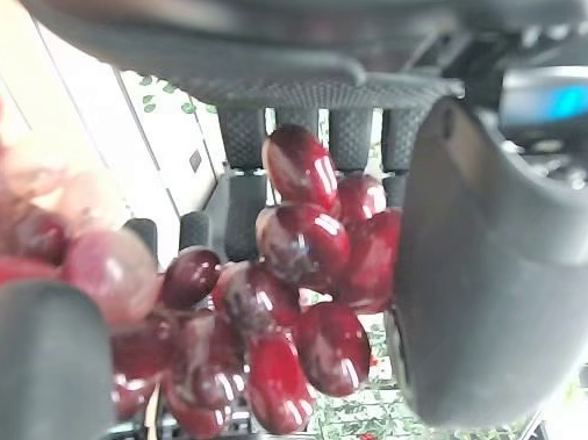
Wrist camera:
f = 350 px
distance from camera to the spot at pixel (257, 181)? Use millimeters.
Approximately 146 millimeters.

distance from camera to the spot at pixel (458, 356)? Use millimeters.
Approximately 69 millimeters.

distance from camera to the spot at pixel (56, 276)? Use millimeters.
Approximately 107 millimeters.

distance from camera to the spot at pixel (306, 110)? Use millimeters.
Approximately 120 millimeters.

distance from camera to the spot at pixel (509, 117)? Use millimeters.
Approximately 58 millimeters.

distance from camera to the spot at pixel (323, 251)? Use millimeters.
Approximately 96 millimeters.

